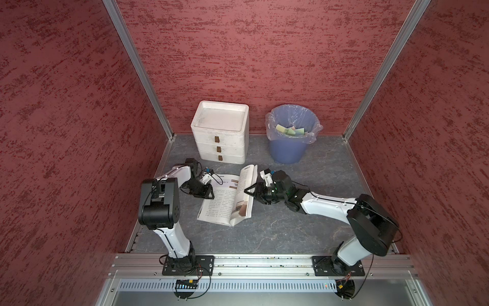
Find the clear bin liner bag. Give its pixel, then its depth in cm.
(284, 115), 100.6 cm
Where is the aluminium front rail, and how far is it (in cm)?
(226, 266), 76.8 cm
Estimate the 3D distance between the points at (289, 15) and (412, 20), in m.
0.492
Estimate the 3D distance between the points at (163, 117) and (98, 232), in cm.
68.0
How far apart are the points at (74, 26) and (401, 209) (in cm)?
141.6
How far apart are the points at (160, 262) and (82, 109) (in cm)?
63.5
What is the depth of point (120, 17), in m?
0.744
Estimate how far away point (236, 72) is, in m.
0.932
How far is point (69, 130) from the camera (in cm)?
56.9
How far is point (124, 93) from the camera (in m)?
0.818
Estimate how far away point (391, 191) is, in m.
0.879
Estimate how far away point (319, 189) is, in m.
0.988
